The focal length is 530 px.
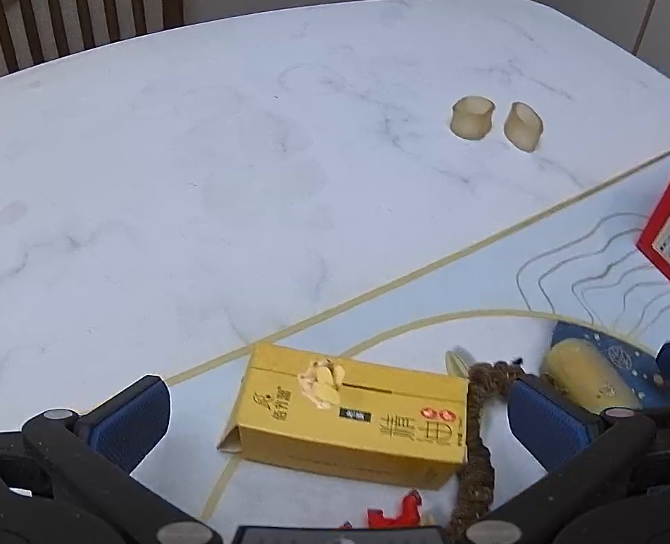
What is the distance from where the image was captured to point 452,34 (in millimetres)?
421

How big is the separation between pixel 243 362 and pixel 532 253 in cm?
15.0

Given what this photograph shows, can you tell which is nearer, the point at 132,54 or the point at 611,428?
the point at 611,428

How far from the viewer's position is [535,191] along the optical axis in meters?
0.285

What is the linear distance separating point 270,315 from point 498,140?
0.192 m

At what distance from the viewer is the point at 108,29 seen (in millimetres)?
888

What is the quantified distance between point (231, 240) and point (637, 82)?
0.402 meters

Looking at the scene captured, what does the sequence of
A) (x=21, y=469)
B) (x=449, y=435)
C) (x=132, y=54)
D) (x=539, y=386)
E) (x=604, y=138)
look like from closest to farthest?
(x=21, y=469), (x=539, y=386), (x=449, y=435), (x=604, y=138), (x=132, y=54)

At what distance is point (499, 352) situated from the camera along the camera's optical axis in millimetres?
213

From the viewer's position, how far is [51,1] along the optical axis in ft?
2.571

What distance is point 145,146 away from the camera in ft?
0.940

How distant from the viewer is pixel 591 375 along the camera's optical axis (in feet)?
0.613

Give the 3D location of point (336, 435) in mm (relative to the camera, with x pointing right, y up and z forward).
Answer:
(0, -49, 152)

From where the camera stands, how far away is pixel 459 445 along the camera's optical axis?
15.3 centimetres

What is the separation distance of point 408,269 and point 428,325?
0.032 metres

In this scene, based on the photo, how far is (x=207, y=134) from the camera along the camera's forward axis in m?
0.296

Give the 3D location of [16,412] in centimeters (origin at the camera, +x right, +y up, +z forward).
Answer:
(-12.6, -5.7, 17.6)

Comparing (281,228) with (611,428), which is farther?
(281,228)

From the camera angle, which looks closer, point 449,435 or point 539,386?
point 539,386

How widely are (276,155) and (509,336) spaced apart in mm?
158

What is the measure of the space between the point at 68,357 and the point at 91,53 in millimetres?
278

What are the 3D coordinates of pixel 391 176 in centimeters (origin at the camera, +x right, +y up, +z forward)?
(3.1, 5.1, 28.2)

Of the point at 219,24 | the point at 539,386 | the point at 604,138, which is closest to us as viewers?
the point at 539,386
